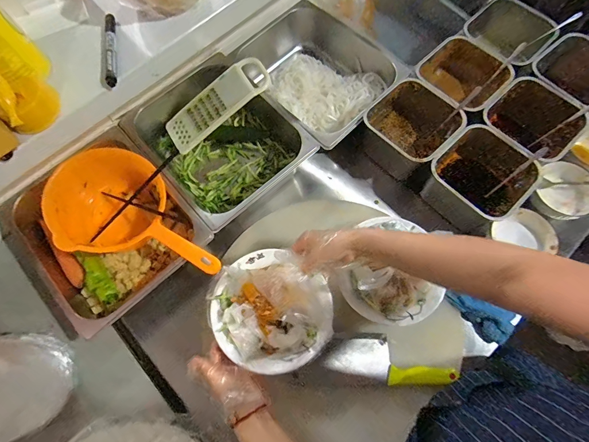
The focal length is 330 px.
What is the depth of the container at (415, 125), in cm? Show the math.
Opposite edges: (384, 96), (444, 144)
True size across the line of sight ~ 15.8 cm
Apparent size = sqrt((444 - 384)**2 + (144 - 96)**2) = 77 px
Distance from the camera = focal length * true size / apparent size = 330 * 15.8 / 77 = 67.7 cm
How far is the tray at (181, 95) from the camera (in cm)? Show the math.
Opposite edges: (174, 86), (267, 192)
True size across the line of sight ~ 29.7 cm
Apparent size = sqrt((267 - 174)**2 + (192 - 86)**2) = 141 px
Distance from the camera = focal length * true size / apparent size = 330 * 29.7 / 141 = 69.5 cm
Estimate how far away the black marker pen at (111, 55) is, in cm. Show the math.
Opposite edges: (111, 13), (110, 88)
True size across the line of sight ~ 11.8 cm
Apparent size = sqrt((111 - 110)**2 + (88 - 13)**2) = 75 px
Distance from the camera = focal length * true size / apparent size = 330 * 11.8 / 75 = 51.9 cm
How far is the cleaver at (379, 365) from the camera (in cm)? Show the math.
Opposite edges: (328, 345), (457, 379)
True size across the line of sight ~ 22.9 cm
Apparent size = sqrt((457 - 328)**2 + (379 - 345)**2) = 133 px
Distance from the camera = focal length * true size / apparent size = 330 * 22.9 / 133 = 56.8 cm
